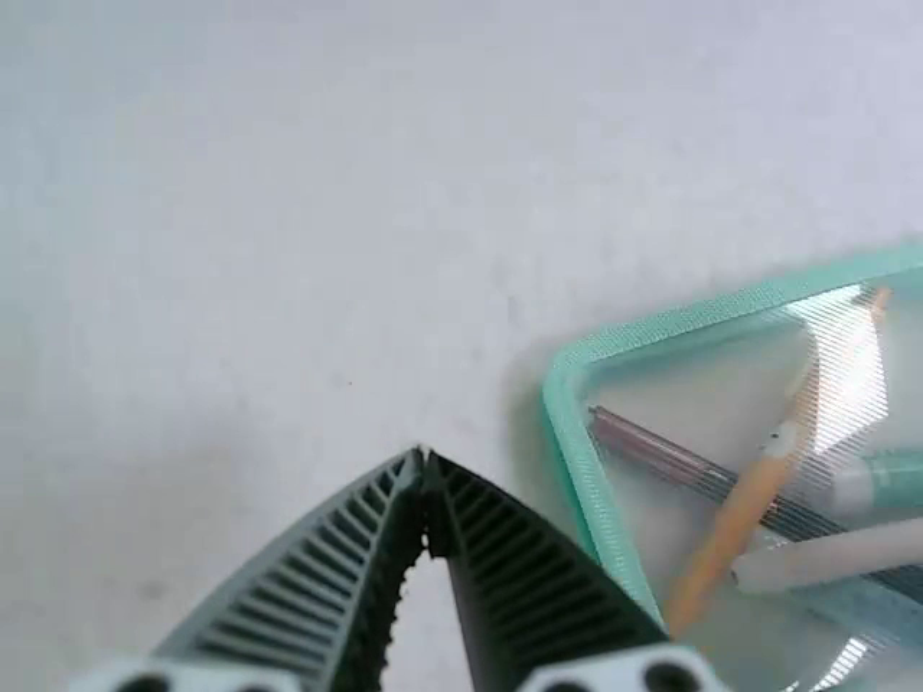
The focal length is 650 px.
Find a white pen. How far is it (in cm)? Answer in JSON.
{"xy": [829, 554], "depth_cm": 19.7}
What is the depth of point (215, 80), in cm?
29.1
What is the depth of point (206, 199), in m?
0.269
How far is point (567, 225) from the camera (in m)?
0.256
